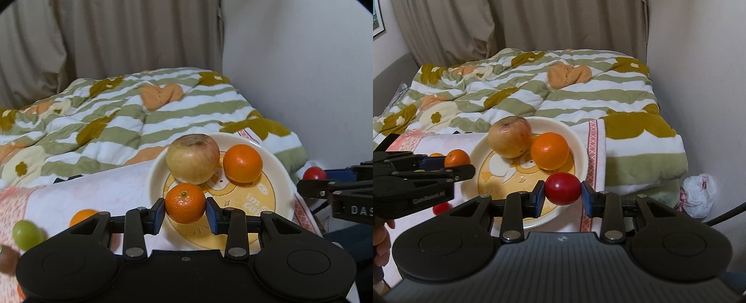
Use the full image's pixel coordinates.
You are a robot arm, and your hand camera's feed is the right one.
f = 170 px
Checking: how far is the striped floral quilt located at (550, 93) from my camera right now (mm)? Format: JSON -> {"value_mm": 761}
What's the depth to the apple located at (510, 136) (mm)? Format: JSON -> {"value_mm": 247}
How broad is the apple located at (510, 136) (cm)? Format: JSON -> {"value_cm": 7.1}
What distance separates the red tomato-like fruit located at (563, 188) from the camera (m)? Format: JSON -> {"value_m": 0.130}
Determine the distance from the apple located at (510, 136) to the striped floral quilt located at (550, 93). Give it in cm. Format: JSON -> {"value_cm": 55.7}
